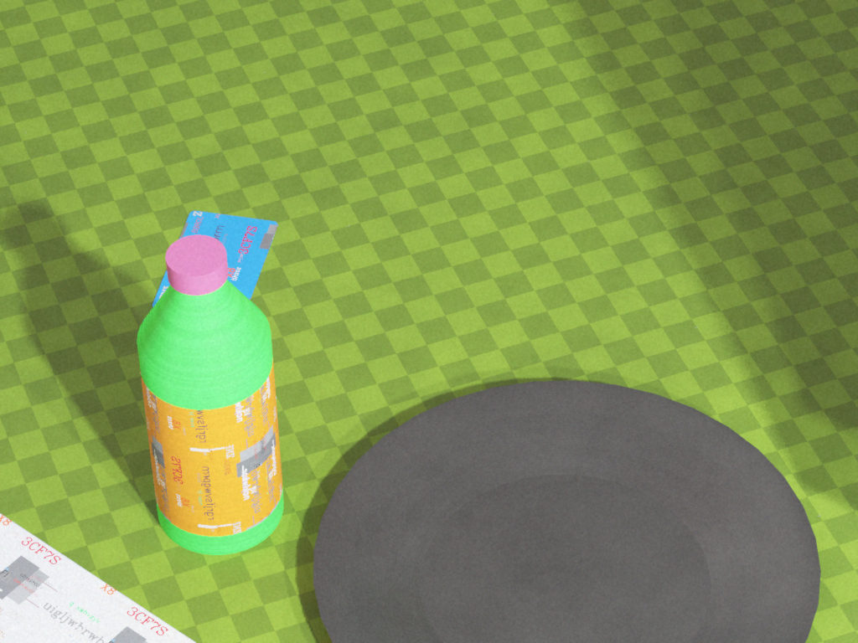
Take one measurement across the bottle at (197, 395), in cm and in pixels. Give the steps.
Real size ≈ 6.6 cm
Endpoints: (144, 402), (274, 387)
Size in pixels = √((274 - 144)² + (402 - 387)²) = 131 px
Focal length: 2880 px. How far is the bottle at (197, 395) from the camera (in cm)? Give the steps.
Depth = focal length × real size / size in pixels = 2880 × 6.6 / 131 = 145.1 cm
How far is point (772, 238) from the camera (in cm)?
169.3
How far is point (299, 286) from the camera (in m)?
1.67
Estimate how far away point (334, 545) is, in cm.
150.3
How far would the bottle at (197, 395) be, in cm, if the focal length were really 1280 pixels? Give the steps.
Depth = focal length × real size / size in pixels = 1280 × 6.6 / 131 = 64.5 cm
